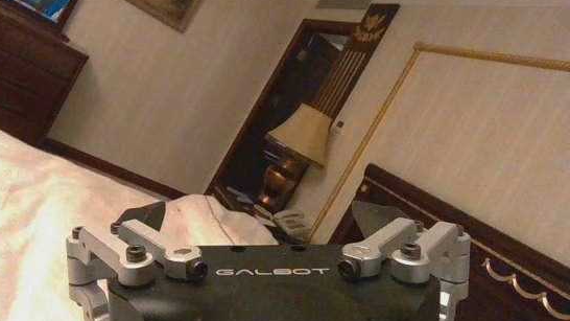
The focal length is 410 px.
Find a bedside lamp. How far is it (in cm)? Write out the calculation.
Pixel: (302, 135)
Edges: (263, 183), (326, 115)
Apparent size = √((326 − 263)² + (183 − 115)²) = 93 px
Real size ≈ 59.7 cm
Distance = focal length × real size ÷ apparent size = 410 × 59.7 ÷ 93 = 263.2 cm
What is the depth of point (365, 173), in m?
2.302
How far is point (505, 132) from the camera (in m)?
1.836
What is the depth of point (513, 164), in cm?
174.9
